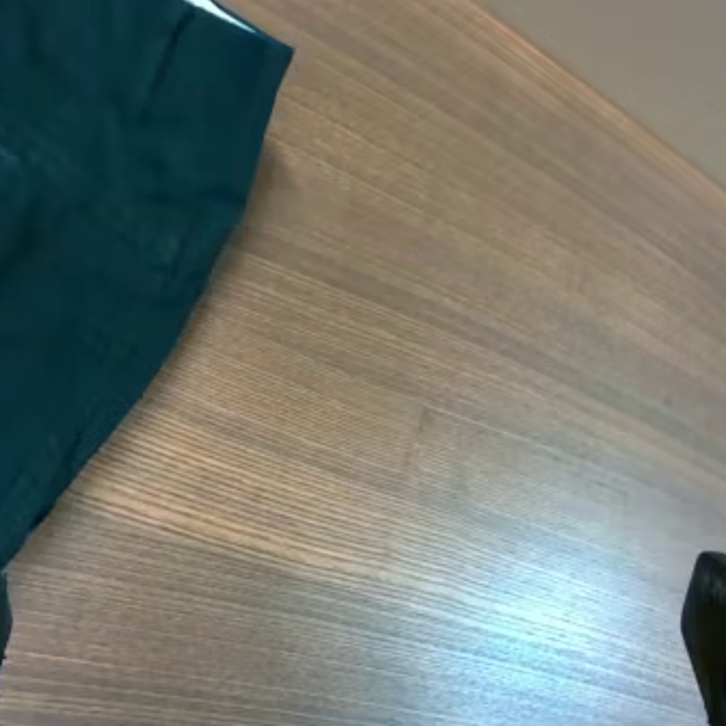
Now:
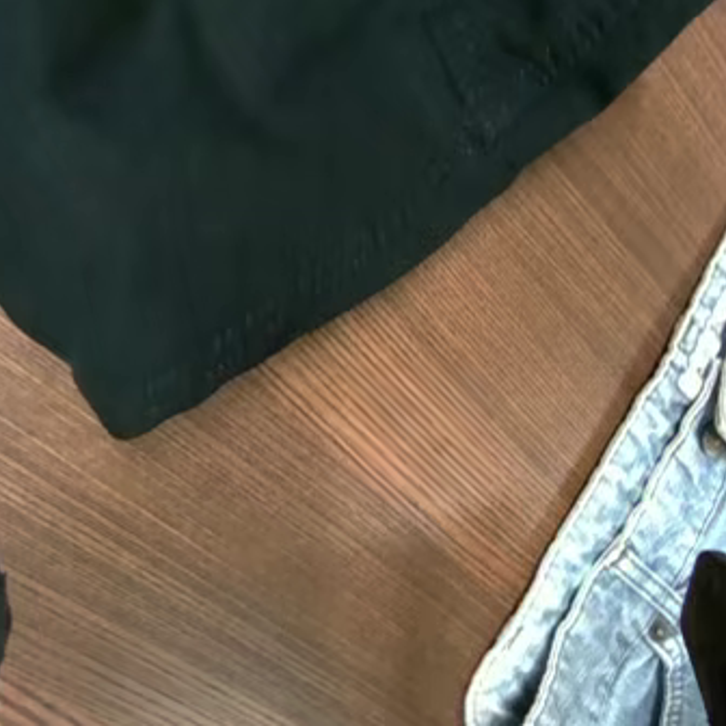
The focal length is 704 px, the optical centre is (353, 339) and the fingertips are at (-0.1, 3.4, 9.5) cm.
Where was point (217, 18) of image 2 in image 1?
out of view
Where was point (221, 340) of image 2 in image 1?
[16, 489]
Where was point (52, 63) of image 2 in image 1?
out of view
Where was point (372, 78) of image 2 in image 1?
[57, 261]
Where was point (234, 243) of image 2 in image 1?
out of view
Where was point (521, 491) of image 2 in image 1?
[343, 502]
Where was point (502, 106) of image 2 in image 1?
[169, 238]
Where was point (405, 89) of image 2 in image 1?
[87, 258]
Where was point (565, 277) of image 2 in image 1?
[298, 329]
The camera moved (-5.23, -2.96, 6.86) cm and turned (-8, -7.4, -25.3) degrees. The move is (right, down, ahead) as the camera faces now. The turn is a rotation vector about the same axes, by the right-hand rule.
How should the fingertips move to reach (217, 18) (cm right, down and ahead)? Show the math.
Same point in image 1: out of view, so can't triangulate
Depth ≈ 17.3 cm
Right of the camera = (x - centre x) * depth / focal length = (217 - 353) * 17.3 / 704 = -3.3 cm
Down from the camera = (y - centre y) * depth / focal length = (18 - 339) * 17.3 / 704 = -7.9 cm
Offset = (right, down, depth) - fingertips = (-3.3, -7.9, 17.3) - (-0.1, 3.4, 9.5) = (-3.2, -11.3, 7.8) cm
Would closing now pinch that exact spot? no
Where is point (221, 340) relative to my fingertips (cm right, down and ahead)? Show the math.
Same point in image 1: (16, 489)
Lens distortion: small
With the camera's turn undone = (16, 489) rotated by (8, 7.4, 25.3) degrees = (112, 257)
Shift in x = 112 - 221 = -109 px
Pixels from centre = 112 - 353 = -241 px
Depth = (focal length * move right - pixels from centre * move ahead) / shift = (704 * (-5.23) - (-241) * 6.86) / (-109) = (-3681.92 - (-1653.26)) / (-109) = -2028.66 / (-109) = 18.6 cm
Right of the camera = (x - centre x) * depth / focal length = (221 - 353) * 18.6 / 704 = -3.5 cm
Down from the camera = (y - centre y) * depth / focal length = (340 - 339) * 18.6 / 704 = 0.0 cm
Offset = (right, down, depth) - fingertips = (-3.5, 0.0, 18.6) - (-0.1, 3.4, 9.5) = (-3.4, -3.4, 9.1) cm
Would closing now pinch that exact spot? no
